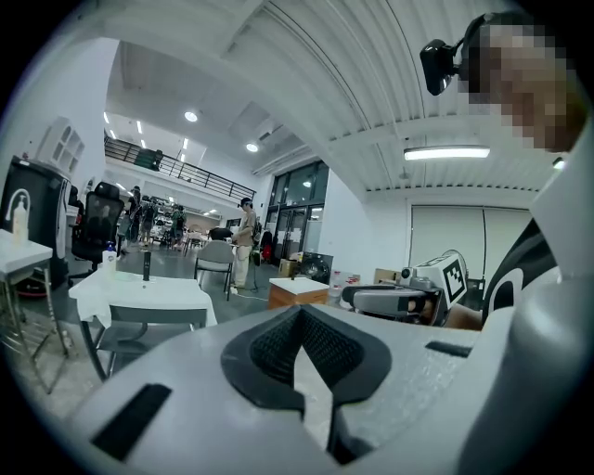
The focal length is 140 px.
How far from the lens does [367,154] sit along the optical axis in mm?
2103

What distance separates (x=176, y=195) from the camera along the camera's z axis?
5.214 m

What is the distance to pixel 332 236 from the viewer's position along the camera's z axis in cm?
399.0

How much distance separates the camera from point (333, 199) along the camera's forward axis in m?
4.191

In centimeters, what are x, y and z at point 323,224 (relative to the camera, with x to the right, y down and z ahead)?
(78.3, -29.3, 427.3)

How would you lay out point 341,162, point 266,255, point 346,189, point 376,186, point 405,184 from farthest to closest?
1. point 266,255
2. point 346,189
3. point 376,186
4. point 405,184
5. point 341,162

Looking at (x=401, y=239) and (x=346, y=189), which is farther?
(x=346, y=189)

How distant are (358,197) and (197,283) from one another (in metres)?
3.585

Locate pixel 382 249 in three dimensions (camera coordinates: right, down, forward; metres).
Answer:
(2.003, 0.348, 3.020)

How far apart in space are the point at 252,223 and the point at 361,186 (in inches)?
101.44

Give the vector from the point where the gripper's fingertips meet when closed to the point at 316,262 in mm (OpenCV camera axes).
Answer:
(421, 575, 3021)

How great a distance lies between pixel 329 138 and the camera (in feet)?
6.397

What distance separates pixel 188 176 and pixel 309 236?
621.4 centimetres

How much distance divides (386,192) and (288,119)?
289.8 centimetres

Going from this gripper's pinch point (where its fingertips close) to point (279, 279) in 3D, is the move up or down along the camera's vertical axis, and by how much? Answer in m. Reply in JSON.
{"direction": "down", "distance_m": 0.467}

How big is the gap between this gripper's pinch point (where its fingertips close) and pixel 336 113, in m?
2.175

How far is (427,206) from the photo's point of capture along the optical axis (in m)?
2.525

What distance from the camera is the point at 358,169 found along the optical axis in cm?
259.2

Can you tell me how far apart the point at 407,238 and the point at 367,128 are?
2.430 m

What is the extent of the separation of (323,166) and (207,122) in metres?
5.581

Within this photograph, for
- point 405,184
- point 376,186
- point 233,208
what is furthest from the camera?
point 233,208

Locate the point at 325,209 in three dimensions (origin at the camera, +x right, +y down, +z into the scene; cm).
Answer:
(85.9, -79.8, 434.0)

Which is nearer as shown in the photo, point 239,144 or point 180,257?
point 180,257

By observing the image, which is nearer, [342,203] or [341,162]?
[341,162]

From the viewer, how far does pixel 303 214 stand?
5.326 meters

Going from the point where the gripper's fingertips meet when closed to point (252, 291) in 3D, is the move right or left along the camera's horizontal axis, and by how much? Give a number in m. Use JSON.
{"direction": "left", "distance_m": 0.795}

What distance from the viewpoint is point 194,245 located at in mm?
5144
